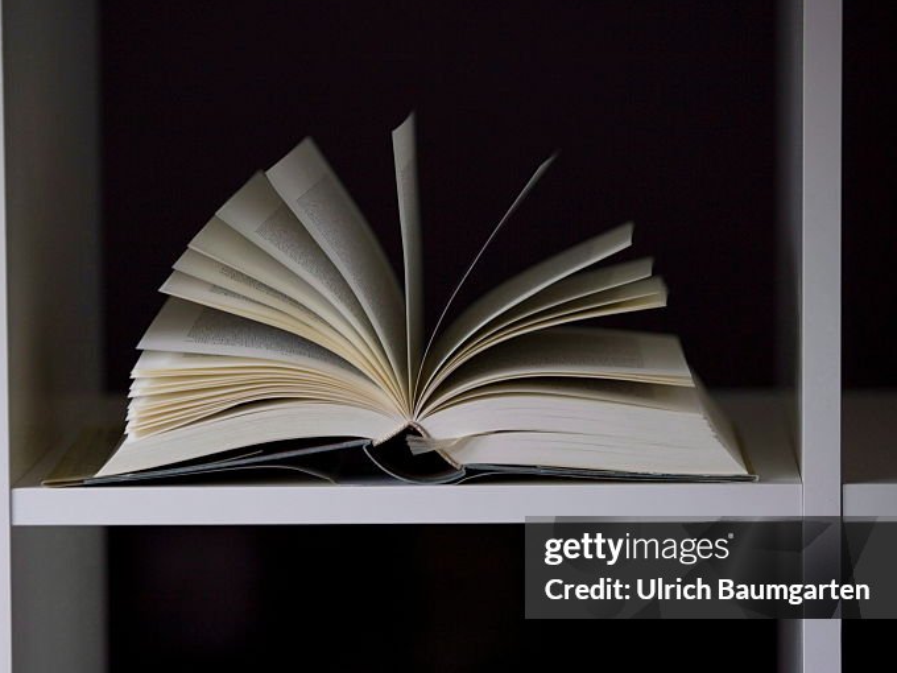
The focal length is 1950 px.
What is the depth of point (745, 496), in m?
0.845
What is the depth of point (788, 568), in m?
0.856
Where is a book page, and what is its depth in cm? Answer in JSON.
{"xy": [251, 433], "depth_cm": 85.4}
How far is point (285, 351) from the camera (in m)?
0.860
